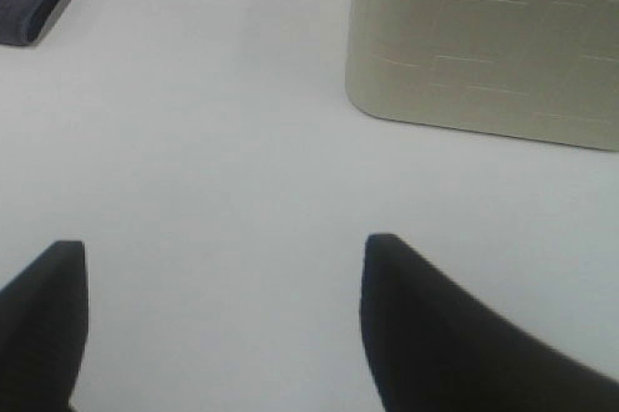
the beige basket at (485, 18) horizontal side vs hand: Right
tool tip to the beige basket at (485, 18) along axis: 26.2 cm
